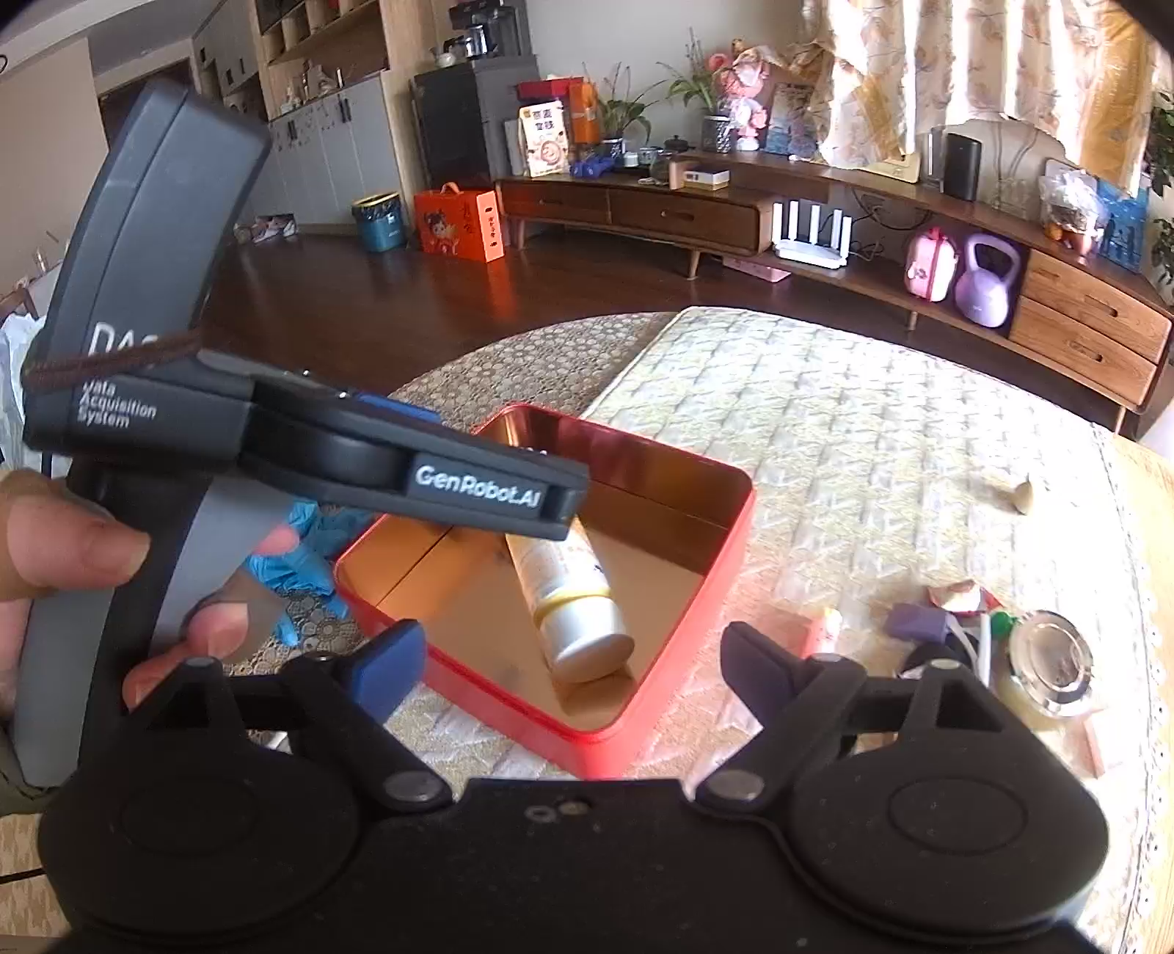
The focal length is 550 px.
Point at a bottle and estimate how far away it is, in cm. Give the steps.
Position in the image: (588, 643)
Edges: (531, 614), (609, 587)
Span in pixels = sqrt((609 - 531)^2 + (614 - 587)^2) = 83 px
Physical span: about 4.2 cm
Distance = focal length * physical span / span in pixels = 550 * 4.2 / 83 = 27.8 cm
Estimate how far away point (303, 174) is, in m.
2.89
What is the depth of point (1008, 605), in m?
0.28
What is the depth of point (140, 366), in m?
0.07
